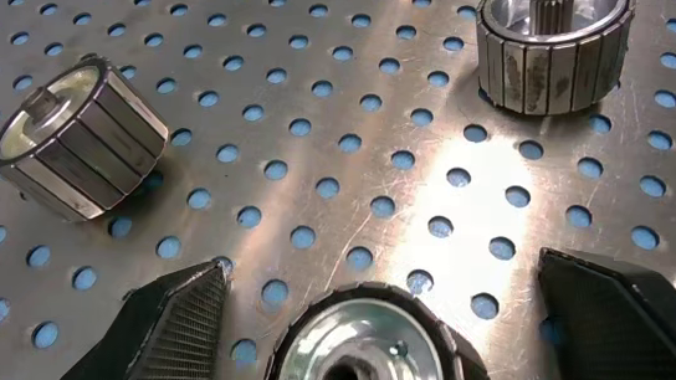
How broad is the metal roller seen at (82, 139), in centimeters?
Roughly 3.6 centimeters.
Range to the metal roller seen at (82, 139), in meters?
Roughly 0.114 meters.
